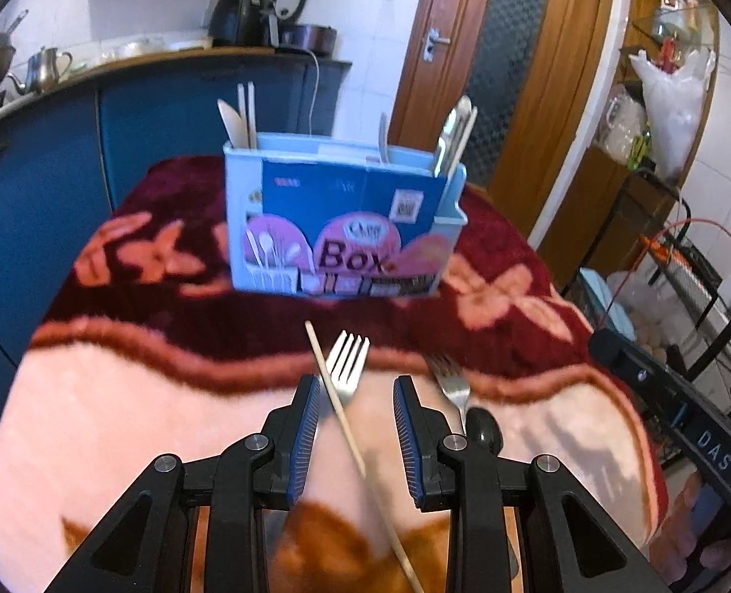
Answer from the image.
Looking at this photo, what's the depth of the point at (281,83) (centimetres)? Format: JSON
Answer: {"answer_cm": 85.9}
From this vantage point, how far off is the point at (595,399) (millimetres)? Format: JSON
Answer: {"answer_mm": 218}
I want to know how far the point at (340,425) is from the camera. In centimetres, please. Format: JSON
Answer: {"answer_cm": 17.2}
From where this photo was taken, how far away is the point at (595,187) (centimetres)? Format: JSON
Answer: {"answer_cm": 89.6}
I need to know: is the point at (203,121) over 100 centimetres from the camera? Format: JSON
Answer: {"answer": false}
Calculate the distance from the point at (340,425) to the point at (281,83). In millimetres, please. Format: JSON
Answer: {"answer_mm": 1103}
